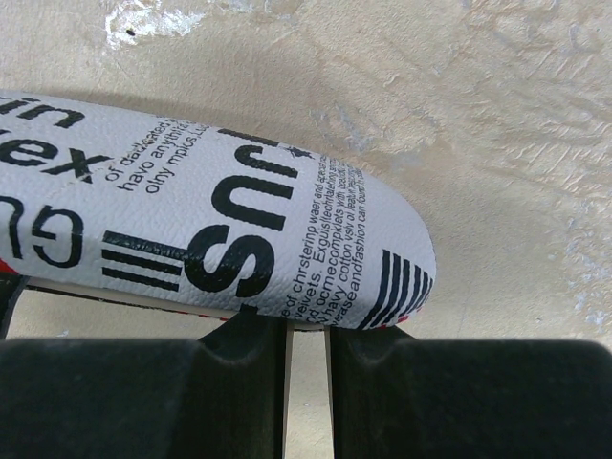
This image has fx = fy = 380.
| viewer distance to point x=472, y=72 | 131 millimetres. |
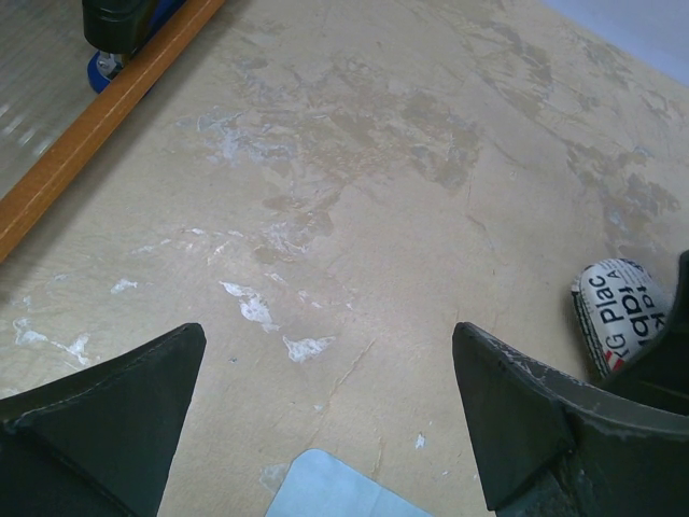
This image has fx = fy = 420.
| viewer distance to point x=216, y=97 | 293 millimetres. |
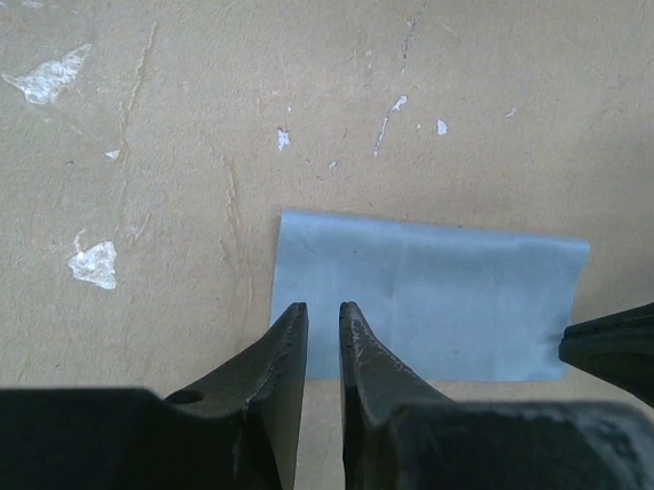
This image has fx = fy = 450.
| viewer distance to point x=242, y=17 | 180 millimetres. |
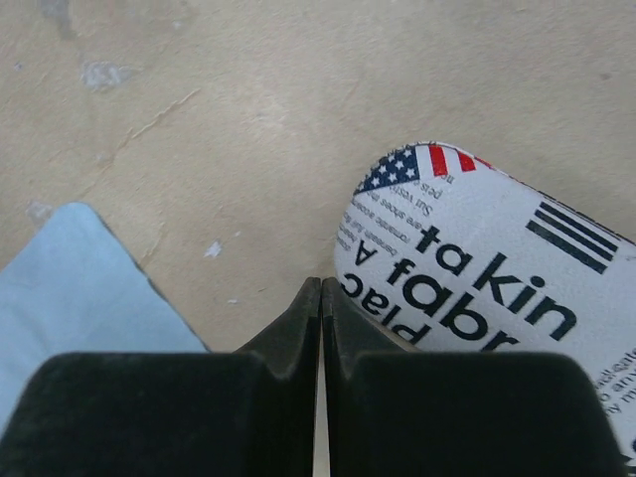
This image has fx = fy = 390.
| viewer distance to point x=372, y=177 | 122 millimetres. |
